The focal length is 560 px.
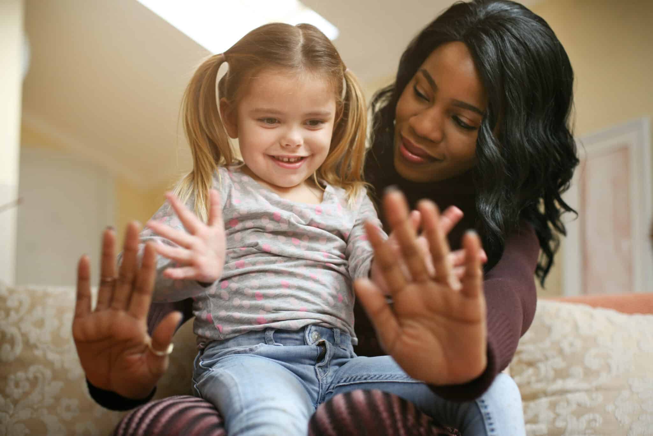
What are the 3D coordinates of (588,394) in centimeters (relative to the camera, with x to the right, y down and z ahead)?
(49, 33, 104)

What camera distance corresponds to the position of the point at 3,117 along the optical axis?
1807mm

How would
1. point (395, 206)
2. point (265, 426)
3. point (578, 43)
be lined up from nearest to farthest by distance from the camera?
1. point (395, 206)
2. point (265, 426)
3. point (578, 43)

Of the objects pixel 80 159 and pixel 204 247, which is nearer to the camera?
pixel 204 247

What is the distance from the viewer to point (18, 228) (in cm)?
336

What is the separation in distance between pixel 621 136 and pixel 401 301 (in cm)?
204

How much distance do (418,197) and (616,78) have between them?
1.30 m

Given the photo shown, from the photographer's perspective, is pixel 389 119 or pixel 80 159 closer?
pixel 389 119

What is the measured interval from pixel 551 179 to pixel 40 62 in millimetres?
994

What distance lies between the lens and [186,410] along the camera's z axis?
1.73 ft

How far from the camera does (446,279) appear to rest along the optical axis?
0.42 metres

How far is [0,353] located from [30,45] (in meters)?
0.62

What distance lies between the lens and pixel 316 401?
24.3 inches

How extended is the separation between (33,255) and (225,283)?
10.6ft

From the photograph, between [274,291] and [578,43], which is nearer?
[274,291]

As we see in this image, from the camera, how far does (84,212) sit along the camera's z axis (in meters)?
3.28

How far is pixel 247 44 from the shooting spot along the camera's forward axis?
21.4 inches

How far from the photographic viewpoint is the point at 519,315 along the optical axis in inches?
24.0

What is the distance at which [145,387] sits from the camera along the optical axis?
1.68ft

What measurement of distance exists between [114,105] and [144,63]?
0.58 ft

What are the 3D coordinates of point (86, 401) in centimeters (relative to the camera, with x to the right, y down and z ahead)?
(-39, 30, 92)

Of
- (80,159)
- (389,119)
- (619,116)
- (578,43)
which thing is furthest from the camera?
(619,116)

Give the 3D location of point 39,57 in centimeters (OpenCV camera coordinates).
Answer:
(-59, -33, 114)
